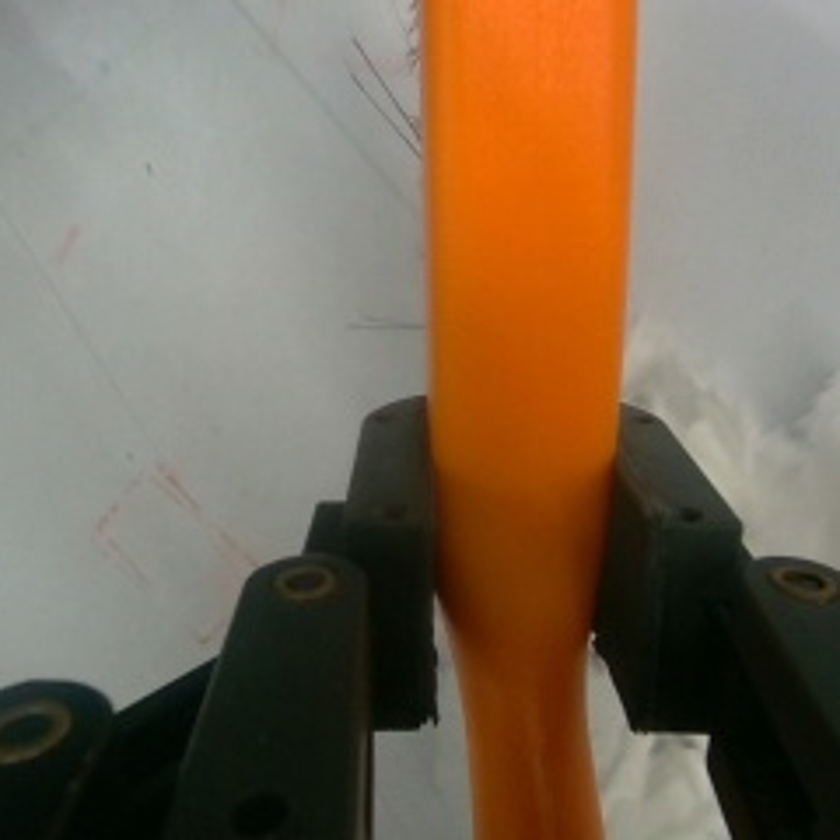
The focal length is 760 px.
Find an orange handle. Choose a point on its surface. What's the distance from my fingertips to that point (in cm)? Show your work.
Where the fingertips would meet: pixel (499, 463), depth ≈ 11.2 cm
Orange handle: pixel (530, 61), depth ≈ 7.7 cm
Forward = object depth - fingertip depth = 7.7 - 11.2 = -3.5 cm
Right of the fingertips ≈ 0.0 cm
Down from the fingertips ≈ -4.3 cm
Straight-line distance = sqrt(forward^2 + right^2 + down^2) = sqrt((-3.5)^2 + 0.0^2 + (-4.3)^2) = 5.5 cm
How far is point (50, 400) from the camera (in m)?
0.21
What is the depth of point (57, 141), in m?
0.22
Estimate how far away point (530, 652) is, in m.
0.09
